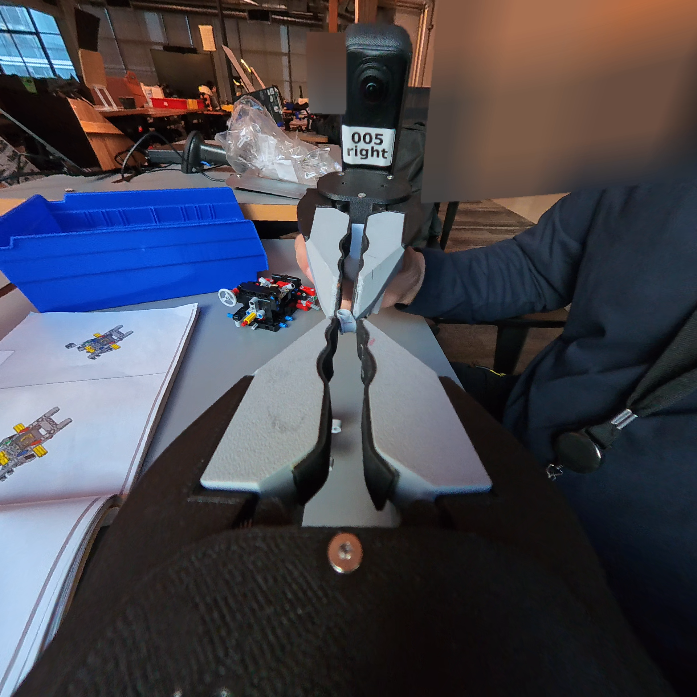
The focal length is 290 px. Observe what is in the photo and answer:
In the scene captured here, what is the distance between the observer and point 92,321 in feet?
1.184

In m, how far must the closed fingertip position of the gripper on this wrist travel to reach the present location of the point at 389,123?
0.156

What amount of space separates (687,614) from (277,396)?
282 mm

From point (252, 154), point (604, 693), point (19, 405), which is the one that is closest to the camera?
point (604, 693)

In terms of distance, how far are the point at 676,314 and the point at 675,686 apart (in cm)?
25.3

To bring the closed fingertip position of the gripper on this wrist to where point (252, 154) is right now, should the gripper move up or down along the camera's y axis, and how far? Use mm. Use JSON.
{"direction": "up", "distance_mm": 420}

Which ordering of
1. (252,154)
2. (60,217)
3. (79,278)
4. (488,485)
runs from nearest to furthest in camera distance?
1. (488,485)
2. (79,278)
3. (60,217)
4. (252,154)

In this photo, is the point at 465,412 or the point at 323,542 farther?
the point at 465,412

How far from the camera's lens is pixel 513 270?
1.243ft

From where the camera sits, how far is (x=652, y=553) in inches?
7.42

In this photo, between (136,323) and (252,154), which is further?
(252,154)

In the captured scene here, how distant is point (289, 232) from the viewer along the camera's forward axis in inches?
26.50

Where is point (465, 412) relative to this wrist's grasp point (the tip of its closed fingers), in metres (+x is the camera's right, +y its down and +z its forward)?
(0.033, 0.033, -0.070)

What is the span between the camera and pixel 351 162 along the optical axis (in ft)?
0.780

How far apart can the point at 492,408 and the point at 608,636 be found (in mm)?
396

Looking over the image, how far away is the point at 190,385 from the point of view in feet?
0.959

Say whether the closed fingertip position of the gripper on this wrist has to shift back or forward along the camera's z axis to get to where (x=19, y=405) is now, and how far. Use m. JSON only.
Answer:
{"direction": "forward", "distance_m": 0.106}

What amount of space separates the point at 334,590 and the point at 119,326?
418mm

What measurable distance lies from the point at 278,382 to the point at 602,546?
272mm

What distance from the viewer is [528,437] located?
28.2 cm

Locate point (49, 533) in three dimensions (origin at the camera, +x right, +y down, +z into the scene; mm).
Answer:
(-168, 104, 164)

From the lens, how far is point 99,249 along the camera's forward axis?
13.48 inches

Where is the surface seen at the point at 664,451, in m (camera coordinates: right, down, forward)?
(0.207, 0.068, 0.191)

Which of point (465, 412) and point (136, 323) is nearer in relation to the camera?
point (465, 412)

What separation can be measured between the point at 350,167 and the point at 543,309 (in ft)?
1.086

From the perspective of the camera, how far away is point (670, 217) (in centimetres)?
21.6

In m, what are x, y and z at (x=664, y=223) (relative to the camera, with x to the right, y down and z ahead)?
(0.237, -0.093, 0.219)
